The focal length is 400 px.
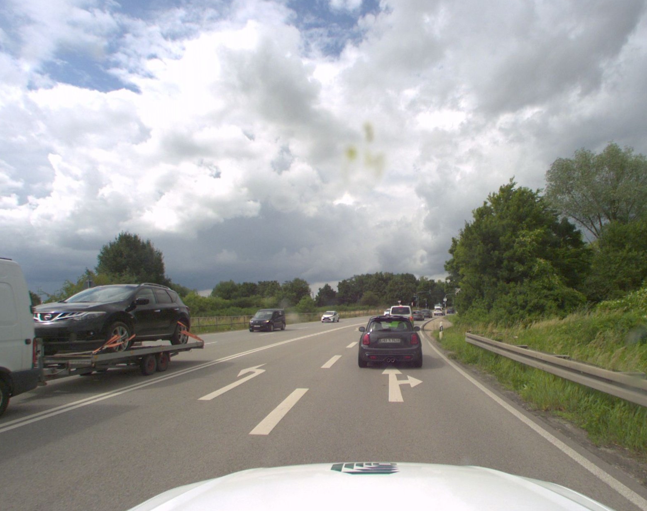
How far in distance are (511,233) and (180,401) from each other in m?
23.5

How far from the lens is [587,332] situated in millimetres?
13154

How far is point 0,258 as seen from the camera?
6.60 m

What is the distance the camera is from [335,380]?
8.64m

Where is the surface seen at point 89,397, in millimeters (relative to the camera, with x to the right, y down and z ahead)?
(-4305, 2611, 7580)

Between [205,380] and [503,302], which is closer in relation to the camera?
[205,380]

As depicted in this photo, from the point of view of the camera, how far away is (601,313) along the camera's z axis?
14324 mm

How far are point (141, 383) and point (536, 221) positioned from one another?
85.3 feet

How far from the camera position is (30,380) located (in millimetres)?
6614

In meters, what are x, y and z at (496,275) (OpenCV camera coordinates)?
(11.81, 1.36, 26.53)

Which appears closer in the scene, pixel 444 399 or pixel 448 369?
pixel 444 399

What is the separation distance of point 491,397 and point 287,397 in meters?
3.58

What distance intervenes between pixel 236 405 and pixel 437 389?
12.5ft

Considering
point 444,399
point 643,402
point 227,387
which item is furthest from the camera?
point 227,387

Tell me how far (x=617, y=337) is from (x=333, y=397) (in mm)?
12257

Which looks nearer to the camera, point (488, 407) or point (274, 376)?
point (488, 407)

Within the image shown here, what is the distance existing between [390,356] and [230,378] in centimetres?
388

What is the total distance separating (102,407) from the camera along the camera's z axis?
6.59 metres

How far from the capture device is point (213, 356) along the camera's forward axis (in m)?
14.0

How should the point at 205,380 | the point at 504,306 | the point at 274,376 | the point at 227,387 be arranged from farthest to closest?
the point at 504,306, the point at 274,376, the point at 205,380, the point at 227,387

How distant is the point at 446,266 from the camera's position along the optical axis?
136 feet

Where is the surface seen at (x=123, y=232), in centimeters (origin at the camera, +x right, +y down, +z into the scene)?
(-2734, -275, 5947)

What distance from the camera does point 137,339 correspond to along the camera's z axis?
9.53m
